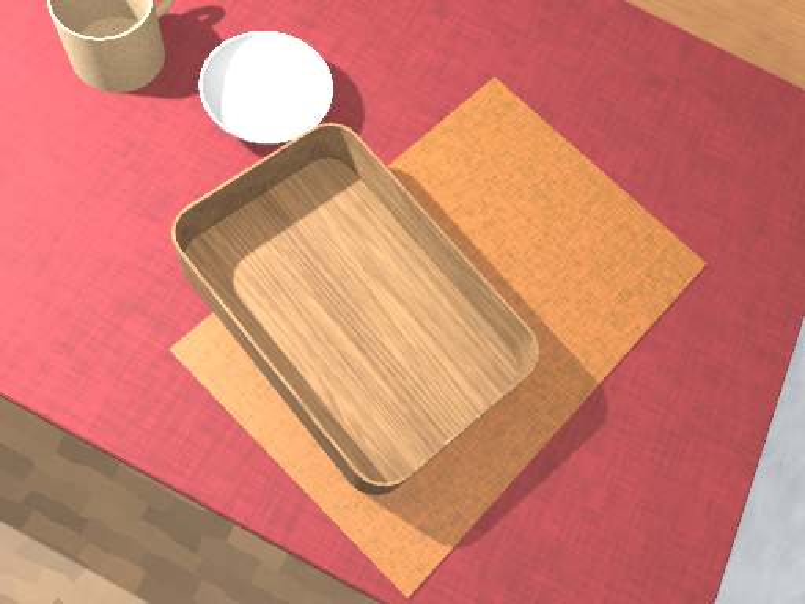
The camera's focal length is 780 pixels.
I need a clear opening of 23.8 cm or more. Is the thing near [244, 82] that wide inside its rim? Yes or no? no
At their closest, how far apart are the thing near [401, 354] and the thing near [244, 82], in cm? 1.2
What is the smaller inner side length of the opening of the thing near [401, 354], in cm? 17.9
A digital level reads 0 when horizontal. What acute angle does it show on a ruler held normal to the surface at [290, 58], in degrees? 46
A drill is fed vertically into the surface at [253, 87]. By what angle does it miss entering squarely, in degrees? 0
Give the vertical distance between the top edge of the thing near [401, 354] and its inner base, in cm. 5.5
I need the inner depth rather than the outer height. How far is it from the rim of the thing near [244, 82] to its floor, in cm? 2.5
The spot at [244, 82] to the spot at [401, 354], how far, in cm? 30.3
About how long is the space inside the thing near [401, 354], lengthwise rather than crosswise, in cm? 27.5
